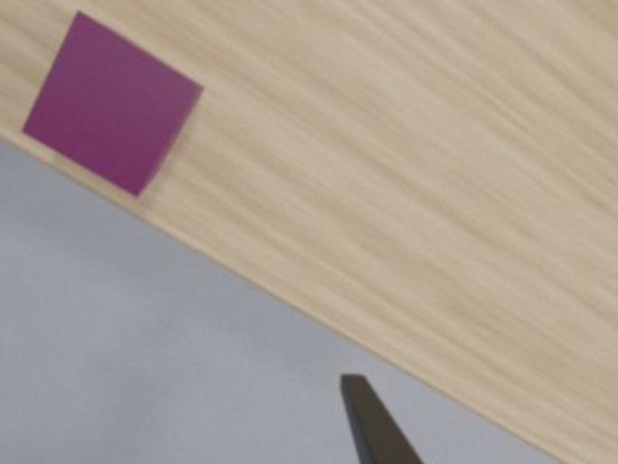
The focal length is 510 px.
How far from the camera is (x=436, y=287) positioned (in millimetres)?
172

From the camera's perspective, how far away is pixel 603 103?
16.4 cm

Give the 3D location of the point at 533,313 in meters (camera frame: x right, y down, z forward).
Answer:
(0.074, 0.028, 0.180)

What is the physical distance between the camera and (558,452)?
198mm

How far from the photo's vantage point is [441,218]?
0.17 meters

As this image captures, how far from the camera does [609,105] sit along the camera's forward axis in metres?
0.16

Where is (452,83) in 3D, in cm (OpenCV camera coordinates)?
(4.0, -4.2, 15.5)

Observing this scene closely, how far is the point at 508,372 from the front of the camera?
0.18m

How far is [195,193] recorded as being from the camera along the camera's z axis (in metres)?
0.15

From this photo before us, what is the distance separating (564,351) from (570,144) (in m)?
0.07

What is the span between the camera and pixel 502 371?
0.606ft
